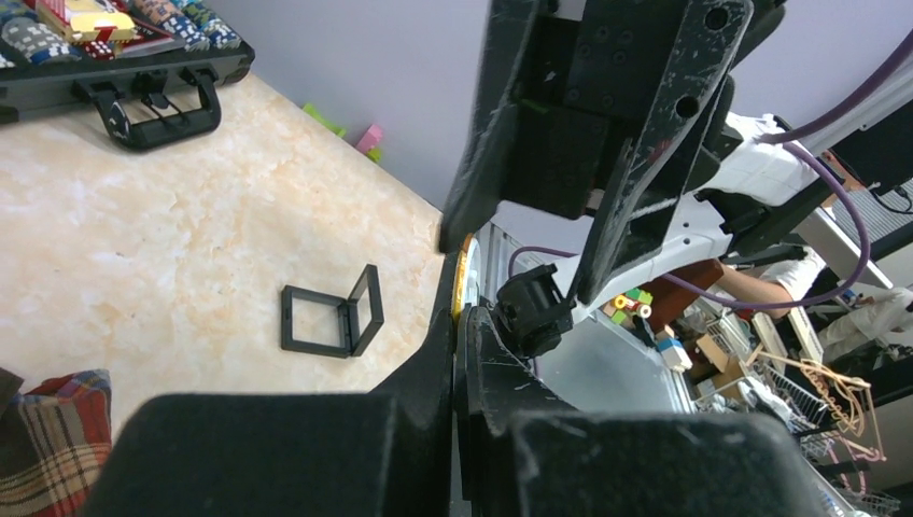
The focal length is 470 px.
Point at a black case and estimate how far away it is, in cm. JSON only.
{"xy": [48, 88], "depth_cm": 38.8}
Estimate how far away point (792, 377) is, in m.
2.949
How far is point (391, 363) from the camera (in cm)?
51.0
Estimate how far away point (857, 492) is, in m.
2.546
